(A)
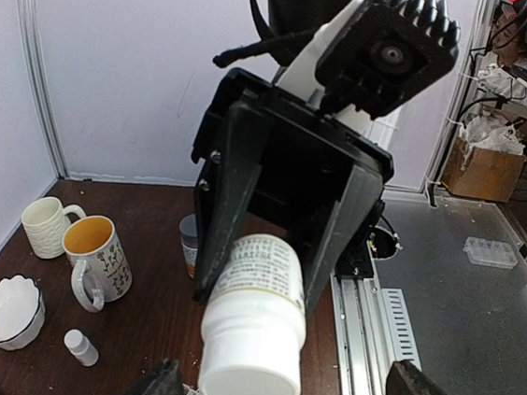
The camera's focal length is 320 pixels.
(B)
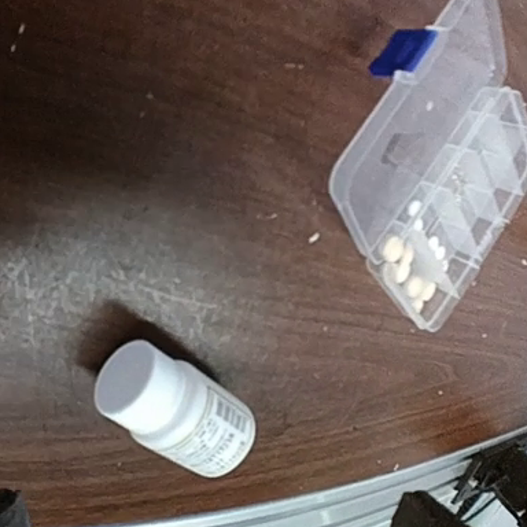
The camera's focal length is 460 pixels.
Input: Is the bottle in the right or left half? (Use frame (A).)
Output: left
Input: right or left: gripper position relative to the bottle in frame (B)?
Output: right
